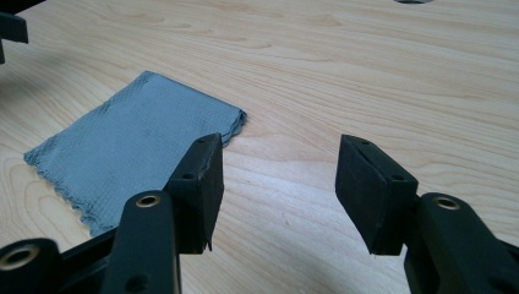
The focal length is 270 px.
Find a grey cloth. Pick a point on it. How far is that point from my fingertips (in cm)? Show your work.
Where the fingertips would meet: at (280, 162), depth: about 11.2 cm
Grey cloth: at (113, 157), depth: about 19.8 cm
Ahead = object depth - fingertip depth = 19.8 - 11.2 = 8.6 cm
Right of the fingertips: about -11.8 cm
Down from the fingertips: about 0.1 cm
Distance = sqrt(ahead^2 + right^2 + down^2) = sqrt(8.6^2 + (-11.8)^2 + 0.1^2) = 14.6 cm
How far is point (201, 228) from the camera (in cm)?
7.3
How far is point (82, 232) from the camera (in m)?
0.162
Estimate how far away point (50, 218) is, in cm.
17.2
